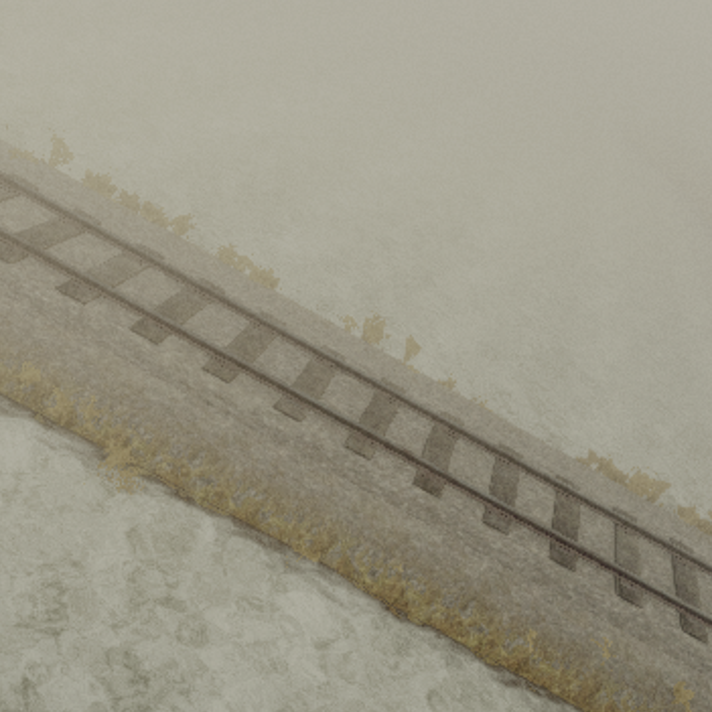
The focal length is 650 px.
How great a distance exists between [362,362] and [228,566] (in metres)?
5.46

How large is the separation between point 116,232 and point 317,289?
16.9ft

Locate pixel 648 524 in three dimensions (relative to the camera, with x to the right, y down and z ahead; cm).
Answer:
(635, 366, 1326)

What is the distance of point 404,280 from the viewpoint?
1982cm

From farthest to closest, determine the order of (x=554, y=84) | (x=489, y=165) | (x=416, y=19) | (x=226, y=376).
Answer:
1. (x=554, y=84)
2. (x=416, y=19)
3. (x=489, y=165)
4. (x=226, y=376)

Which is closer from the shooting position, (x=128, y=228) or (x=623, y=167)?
(x=128, y=228)

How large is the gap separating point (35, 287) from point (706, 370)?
896 inches

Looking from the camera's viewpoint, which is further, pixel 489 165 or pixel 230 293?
pixel 489 165

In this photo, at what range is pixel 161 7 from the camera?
1260 inches

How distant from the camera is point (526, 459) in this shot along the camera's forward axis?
13.4 meters

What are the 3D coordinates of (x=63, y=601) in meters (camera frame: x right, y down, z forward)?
(-3.80, 3.26, 8.68)

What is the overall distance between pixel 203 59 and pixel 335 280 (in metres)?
15.8

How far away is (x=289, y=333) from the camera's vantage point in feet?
43.4

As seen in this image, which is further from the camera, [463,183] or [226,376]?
[463,183]

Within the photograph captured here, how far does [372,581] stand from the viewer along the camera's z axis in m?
10.2

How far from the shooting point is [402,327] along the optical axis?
17.6 m

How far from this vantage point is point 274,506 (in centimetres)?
1043

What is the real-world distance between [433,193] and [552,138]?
25.3 meters

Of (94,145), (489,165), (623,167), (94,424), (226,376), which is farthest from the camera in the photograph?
(623,167)

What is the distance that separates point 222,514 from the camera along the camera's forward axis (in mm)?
10382
